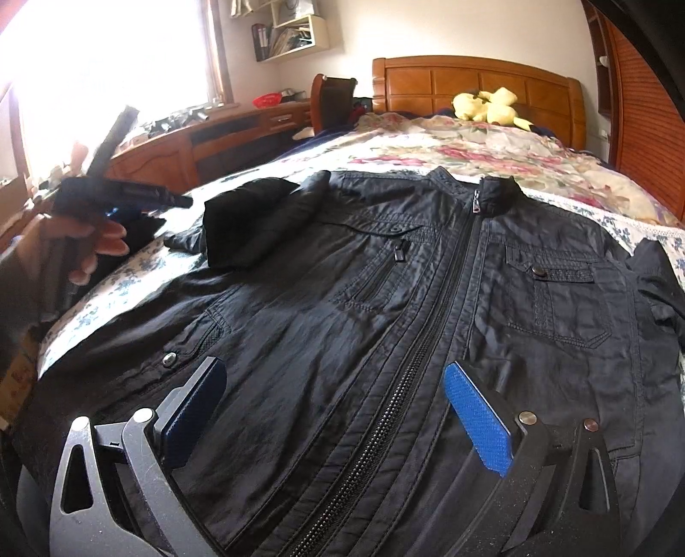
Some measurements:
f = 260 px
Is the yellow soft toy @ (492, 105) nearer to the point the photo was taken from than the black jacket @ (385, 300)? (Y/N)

N

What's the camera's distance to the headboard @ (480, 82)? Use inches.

Roughly 42 in

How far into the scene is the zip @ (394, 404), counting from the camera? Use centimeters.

Roughly 13 cm

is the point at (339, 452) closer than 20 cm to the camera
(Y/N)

Y

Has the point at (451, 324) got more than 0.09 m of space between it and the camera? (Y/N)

Y

